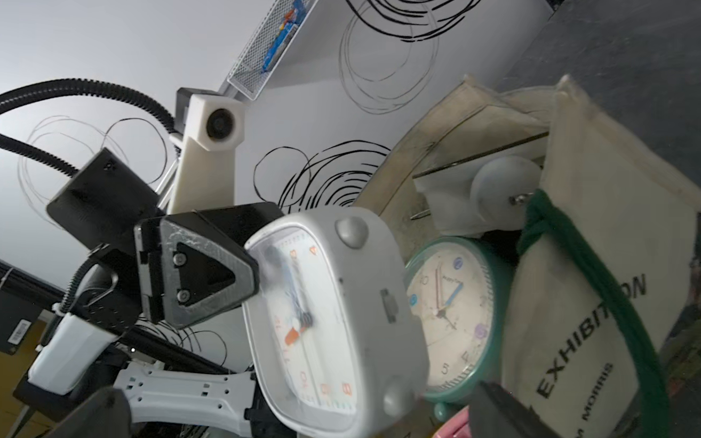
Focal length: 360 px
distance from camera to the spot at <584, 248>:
207 mm
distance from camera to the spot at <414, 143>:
385 mm
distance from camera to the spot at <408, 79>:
707 mm
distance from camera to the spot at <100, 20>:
519 mm
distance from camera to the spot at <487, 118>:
348 mm
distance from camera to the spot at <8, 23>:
482 mm
